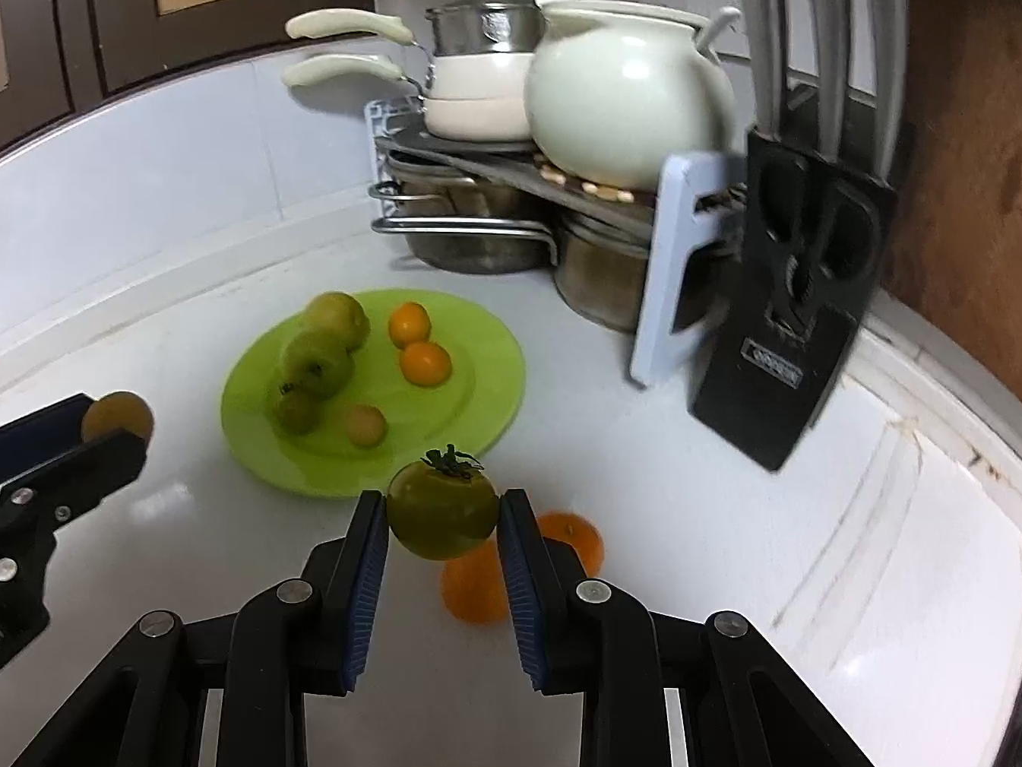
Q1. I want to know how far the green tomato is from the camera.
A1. Maybe 11.0 cm.

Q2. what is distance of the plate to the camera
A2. It's about 35.6 cm away.

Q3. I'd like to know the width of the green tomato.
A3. I'd say 2.7 cm.

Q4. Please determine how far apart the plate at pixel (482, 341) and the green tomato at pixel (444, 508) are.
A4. approx 25.5 cm

